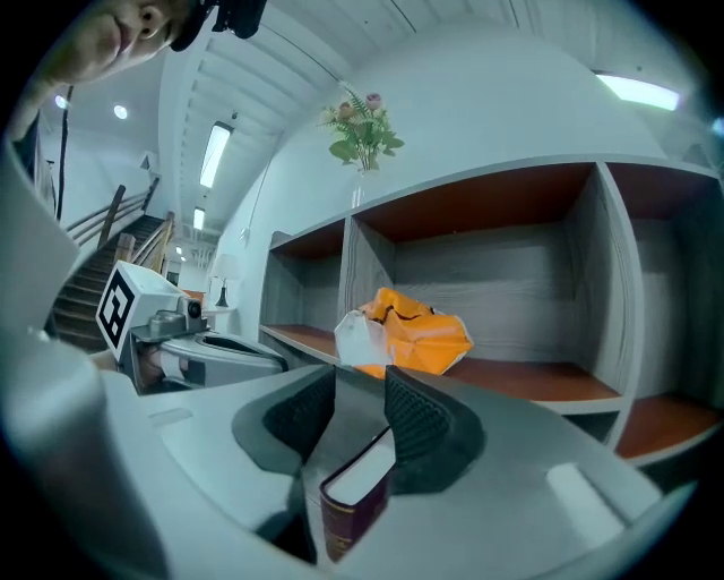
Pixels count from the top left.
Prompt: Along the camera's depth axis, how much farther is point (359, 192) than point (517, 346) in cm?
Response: 11.8 cm

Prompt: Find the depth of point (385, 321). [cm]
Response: 17.1 cm

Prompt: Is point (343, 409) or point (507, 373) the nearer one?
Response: point (507, 373)

